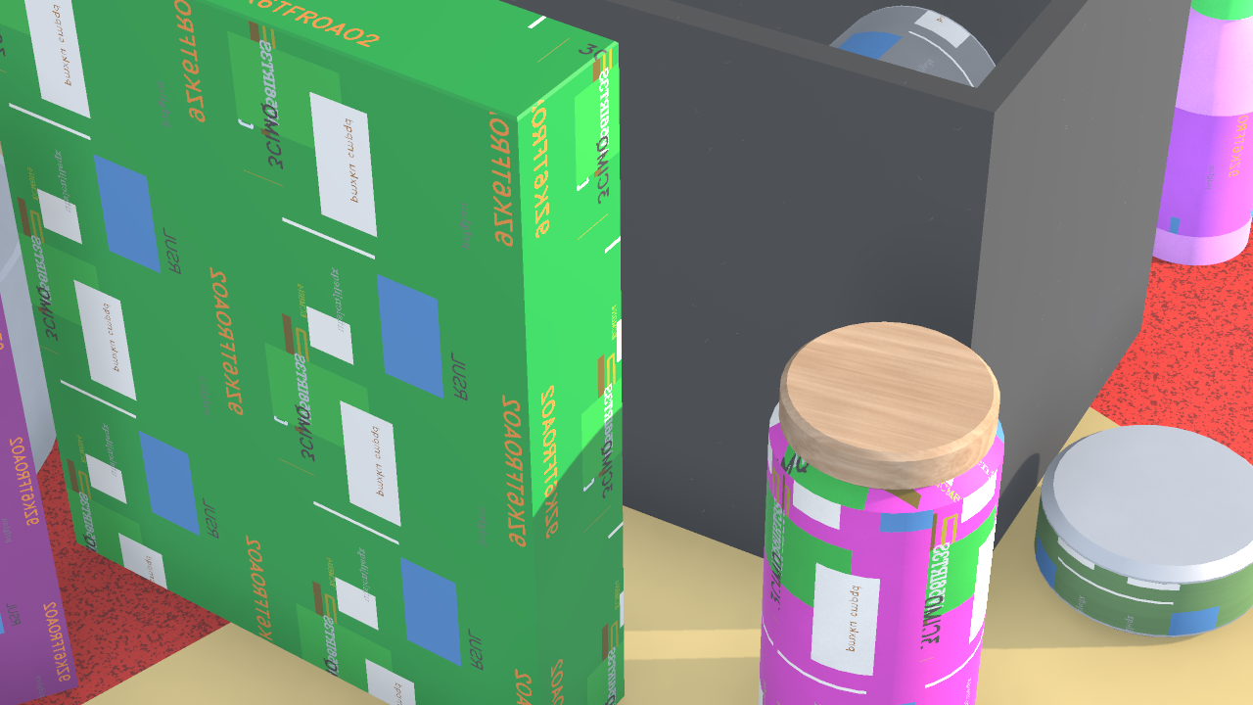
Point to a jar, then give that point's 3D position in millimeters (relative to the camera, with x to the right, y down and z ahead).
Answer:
[879,520], at (76, 51, 764)

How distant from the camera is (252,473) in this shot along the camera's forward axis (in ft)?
2.809

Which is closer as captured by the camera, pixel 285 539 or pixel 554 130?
pixel 554 130

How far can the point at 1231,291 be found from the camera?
107.0 centimetres

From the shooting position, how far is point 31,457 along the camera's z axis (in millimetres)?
825

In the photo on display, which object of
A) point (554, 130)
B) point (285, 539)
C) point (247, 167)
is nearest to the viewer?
point (554, 130)

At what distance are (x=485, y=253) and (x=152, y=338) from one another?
171mm

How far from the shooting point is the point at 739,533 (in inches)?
37.03

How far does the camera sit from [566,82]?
2.310 feet

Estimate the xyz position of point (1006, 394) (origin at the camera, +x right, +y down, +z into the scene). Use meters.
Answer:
(0.134, 0.015, 0.892)

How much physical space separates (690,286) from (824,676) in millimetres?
151

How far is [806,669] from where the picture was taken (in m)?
0.815

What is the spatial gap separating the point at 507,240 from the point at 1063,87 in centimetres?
22.1

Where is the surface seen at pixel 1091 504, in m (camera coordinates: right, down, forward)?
(0.168, 0.055, 0.912)

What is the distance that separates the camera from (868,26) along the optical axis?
947 millimetres

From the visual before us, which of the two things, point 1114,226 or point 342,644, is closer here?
point 342,644

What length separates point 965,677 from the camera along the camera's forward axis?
82.5 cm

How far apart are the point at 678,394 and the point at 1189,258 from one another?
283mm
